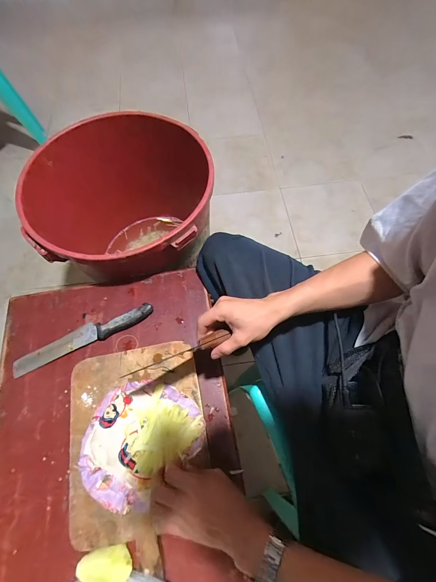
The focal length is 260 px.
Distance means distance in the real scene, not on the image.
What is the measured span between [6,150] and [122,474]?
163.5cm

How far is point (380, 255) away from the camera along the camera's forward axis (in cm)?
36.6

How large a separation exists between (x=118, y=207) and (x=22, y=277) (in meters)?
0.55

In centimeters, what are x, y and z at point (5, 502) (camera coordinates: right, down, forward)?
(-36.3, 36.1, 44.0)

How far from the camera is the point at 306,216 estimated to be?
1.19 metres

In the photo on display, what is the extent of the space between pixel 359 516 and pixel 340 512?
2.3cm

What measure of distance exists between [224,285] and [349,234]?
2.845ft

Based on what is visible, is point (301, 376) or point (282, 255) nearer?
point (301, 376)

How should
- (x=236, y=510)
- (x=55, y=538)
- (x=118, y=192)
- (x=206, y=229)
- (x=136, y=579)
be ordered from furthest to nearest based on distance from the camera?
(x=118, y=192) > (x=206, y=229) > (x=55, y=538) > (x=136, y=579) > (x=236, y=510)

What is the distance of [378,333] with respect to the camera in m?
0.43

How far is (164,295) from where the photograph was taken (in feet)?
1.92

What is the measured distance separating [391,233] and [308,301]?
140 mm

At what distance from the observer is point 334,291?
386 millimetres

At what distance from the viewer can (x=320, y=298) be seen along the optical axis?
387 mm

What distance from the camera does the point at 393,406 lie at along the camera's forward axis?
37.9 centimetres

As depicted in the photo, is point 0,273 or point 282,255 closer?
point 282,255

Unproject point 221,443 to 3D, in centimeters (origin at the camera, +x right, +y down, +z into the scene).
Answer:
(0.6, 27.7, 46.9)

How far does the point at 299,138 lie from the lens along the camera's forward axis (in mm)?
1395

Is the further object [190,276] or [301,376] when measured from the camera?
[190,276]

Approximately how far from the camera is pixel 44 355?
20.70 inches

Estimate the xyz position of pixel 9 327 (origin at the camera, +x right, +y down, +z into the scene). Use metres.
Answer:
(-0.460, 0.080, 0.567)

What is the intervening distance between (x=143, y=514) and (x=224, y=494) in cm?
14.8

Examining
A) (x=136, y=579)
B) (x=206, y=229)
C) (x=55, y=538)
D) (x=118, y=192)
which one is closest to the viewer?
(x=136, y=579)
